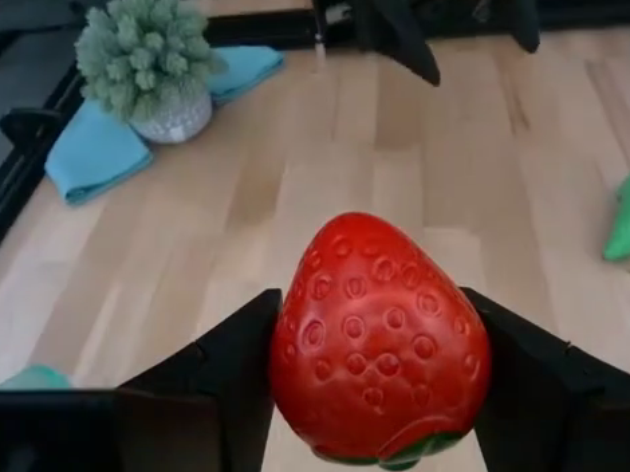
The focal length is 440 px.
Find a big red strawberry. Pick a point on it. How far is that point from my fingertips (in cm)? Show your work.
Where the fingertips would meet: at (370, 312), depth ≈ 11.0 cm
Big red strawberry: at (381, 358), depth ≈ 7.1 cm
Forward = object depth − fingertip depth = 7.1 − 11.0 = -3.9 cm
Right of the fingertips ≈ -0.2 cm
Down from the fingertips ≈ 0.1 cm
Total distance = √(forward² + right² + down²) = √((-3.9)² + (-0.2)² + 0.1²) = 3.9 cm
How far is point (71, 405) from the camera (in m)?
0.035
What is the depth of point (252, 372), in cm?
7.3
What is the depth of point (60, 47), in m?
2.504
